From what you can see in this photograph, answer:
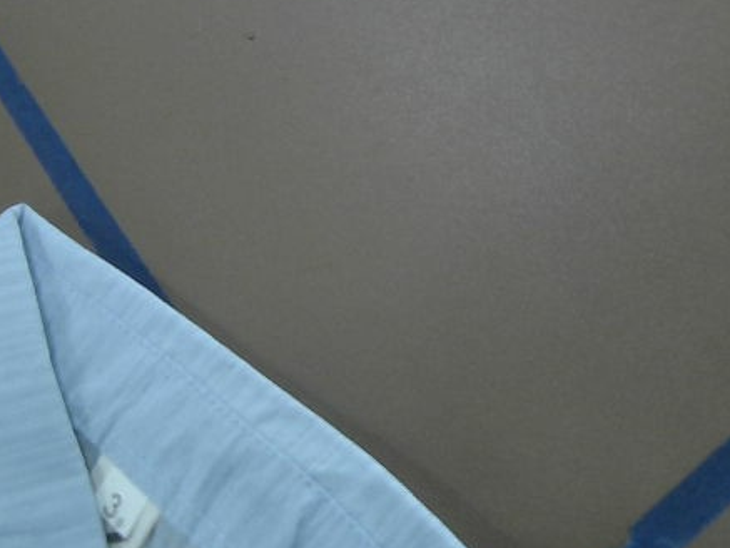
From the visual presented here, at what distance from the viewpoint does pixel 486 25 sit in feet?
0.734

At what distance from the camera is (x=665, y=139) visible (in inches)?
7.67

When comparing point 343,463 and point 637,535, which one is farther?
point 343,463

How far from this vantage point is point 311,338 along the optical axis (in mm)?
208

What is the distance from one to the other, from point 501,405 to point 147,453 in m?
0.095

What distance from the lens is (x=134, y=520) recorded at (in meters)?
0.206

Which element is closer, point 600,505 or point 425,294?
point 600,505

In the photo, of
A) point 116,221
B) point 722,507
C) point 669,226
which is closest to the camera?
point 722,507

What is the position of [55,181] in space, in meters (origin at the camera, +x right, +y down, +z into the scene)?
(-0.099, -0.030, 0.255)

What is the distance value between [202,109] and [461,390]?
4.86 inches

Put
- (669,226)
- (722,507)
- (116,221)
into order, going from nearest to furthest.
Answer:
(722,507) < (669,226) < (116,221)

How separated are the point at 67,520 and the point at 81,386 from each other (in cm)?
3.6

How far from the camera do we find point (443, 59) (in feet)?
0.738

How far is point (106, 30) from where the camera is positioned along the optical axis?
27.1cm

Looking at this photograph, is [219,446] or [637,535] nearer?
[637,535]

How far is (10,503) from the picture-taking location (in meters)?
0.220

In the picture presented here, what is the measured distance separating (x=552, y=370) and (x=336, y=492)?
60mm

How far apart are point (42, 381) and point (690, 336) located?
0.575 feet

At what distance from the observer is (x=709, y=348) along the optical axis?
17.5 cm

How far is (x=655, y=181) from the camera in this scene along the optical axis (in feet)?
0.630

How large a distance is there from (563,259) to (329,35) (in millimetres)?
106

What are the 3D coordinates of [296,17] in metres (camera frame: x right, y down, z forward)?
(-0.022, -0.083, 0.247)

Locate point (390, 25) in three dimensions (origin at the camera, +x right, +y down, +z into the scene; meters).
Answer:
(0.008, -0.076, 0.235)
